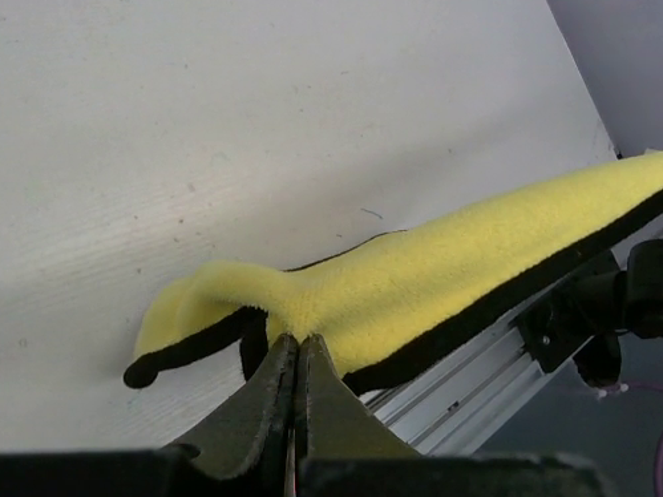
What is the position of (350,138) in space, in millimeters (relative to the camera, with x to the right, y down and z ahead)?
(18, -105, 495)

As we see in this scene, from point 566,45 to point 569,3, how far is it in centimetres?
8.3

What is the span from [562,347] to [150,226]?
0.45 metres

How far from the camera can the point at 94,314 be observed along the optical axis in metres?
0.35

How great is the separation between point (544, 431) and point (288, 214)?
1.161 ft

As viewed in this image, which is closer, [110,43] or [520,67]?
[110,43]

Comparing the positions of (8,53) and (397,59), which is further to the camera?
(397,59)

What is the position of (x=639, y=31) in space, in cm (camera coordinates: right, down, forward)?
(42.1, -29.7, 70.1)

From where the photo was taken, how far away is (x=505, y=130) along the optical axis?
2.018 ft

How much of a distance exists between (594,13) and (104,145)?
2.294 feet

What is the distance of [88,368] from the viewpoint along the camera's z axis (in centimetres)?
34.5

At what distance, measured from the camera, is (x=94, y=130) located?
0.38 metres

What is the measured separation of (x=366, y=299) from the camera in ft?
0.54

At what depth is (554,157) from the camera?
2.144ft

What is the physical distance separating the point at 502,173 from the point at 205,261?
36.7 centimetres

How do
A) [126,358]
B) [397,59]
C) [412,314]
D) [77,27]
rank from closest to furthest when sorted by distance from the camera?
[412,314]
[126,358]
[77,27]
[397,59]

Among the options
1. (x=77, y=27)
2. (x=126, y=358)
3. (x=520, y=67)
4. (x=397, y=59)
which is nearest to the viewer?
(x=126, y=358)

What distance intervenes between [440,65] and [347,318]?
494mm

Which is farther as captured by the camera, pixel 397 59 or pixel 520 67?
pixel 520 67

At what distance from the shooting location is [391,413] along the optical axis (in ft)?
1.47

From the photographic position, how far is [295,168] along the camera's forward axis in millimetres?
459

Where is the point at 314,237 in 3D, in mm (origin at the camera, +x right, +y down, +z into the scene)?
(-15, -10, 453)

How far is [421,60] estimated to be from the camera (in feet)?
1.86
